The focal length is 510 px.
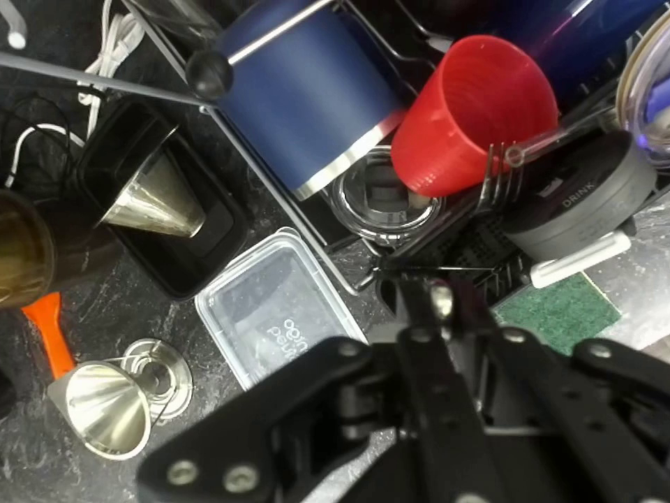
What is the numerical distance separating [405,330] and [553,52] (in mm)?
234

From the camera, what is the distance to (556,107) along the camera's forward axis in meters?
0.30

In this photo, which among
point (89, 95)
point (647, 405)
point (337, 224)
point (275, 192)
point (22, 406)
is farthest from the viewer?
point (22, 406)

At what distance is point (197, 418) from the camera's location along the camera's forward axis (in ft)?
2.11

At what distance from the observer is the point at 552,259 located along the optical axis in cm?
27.2

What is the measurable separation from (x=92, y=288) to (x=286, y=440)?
2.118 ft

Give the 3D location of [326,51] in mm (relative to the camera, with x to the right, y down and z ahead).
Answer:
(-5, -117, 300)

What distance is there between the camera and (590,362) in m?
0.12

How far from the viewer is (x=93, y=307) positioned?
67.1 cm

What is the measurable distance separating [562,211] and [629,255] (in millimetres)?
230

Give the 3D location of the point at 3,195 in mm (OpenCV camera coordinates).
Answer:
(-329, -56, 519)

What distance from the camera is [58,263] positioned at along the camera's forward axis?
0.53 m

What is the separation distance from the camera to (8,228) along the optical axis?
0.49 metres

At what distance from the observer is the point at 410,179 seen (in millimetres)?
335

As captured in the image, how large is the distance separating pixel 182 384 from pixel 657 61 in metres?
0.58

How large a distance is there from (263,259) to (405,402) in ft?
1.53

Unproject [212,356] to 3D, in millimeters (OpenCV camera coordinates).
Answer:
(-147, 126, 619)

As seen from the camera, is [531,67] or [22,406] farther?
[22,406]

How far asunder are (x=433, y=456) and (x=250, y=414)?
0.04m

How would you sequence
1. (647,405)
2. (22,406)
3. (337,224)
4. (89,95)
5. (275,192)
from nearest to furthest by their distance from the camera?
(647,405)
(275,192)
(337,224)
(89,95)
(22,406)

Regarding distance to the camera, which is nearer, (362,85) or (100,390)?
(362,85)

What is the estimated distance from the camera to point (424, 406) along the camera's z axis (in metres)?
0.09

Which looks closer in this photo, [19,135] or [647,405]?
[647,405]
